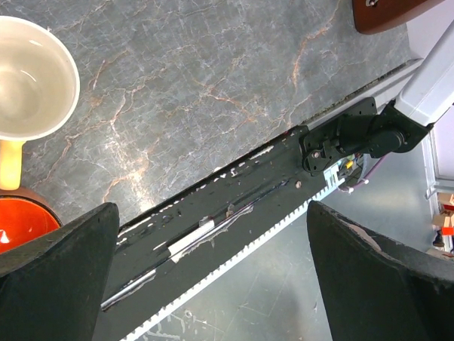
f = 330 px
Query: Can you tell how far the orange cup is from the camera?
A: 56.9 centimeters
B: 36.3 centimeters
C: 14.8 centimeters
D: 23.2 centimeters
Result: D: 23.2 centimeters
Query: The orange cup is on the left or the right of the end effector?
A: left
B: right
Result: A: left
